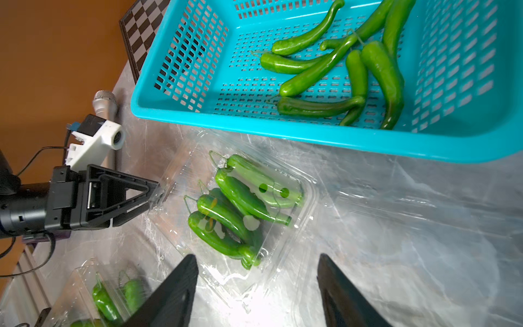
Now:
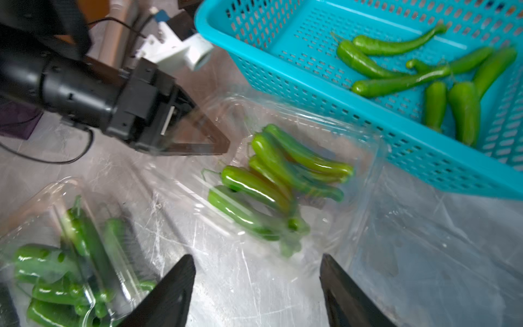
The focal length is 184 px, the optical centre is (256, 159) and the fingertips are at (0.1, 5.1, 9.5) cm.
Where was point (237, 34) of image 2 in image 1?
[173, 96]
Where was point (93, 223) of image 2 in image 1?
[113, 290]
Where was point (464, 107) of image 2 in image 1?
[376, 66]
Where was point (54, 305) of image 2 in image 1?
out of view
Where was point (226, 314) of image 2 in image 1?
out of view
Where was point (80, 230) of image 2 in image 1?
[104, 299]
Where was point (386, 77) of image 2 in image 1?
[308, 67]
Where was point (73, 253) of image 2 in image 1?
[104, 320]
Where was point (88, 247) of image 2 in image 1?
[114, 311]
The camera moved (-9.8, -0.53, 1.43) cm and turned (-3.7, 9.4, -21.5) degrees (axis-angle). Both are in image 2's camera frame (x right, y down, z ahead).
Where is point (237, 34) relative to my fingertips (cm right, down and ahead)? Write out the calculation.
Match in image 1: (173, 96)
Lens distortion: small
Corrected for the turn = (173, 96) rotated by (3.7, -9.4, 21.5) degrees = (167, 41)
Parallax in x = 167 - 237 = -70 px
Pixels from centre = 167 - 256 = -89 px
Depth = (focal length * move right - pixels from centre * move ahead) / parallax = (184 * (-9.8) - (-89) * 1.43) / (-70) = (-1803.2 - (-127.27)) / (-70) = -1675.93 / (-70) = 23.9 cm
Right of the camera: about -2.4 cm
Down from the camera: about -15.2 cm
Offset = (right, down, depth) - fingertips = (-2.4, -15.2, 23.9) - (0.1, 5.1, 9.5) = (-2.5, -20.3, 14.4) cm
Between the fingers? no
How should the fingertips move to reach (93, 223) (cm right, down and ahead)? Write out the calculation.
Match in image 1: (113, 290)
Lens distortion: small
Corrected for the turn = (113, 290) rotated by (3.7, -9.4, 21.5) degrees = (20, 220)
Parallax in x = 20 - 93 = -73 px
Pixels from centre = 20 - 256 = -236 px
Depth = (focal length * move right - pixels from centre * move ahead) / parallax = (184 * (-9.8) - (-236) * 1.43) / (-73) = (-1803.2 - (-337.48)) / (-73) = -1465.72 / (-73) = 20.1 cm
Right of the camera: about -17.9 cm
Down from the camera: about 6.5 cm
Offset = (right, down, depth) - fingertips = (-17.9, 6.5, 20.1) - (0.1, 5.1, 9.5) = (-18.0, 1.4, 10.6) cm
Between the fingers? no
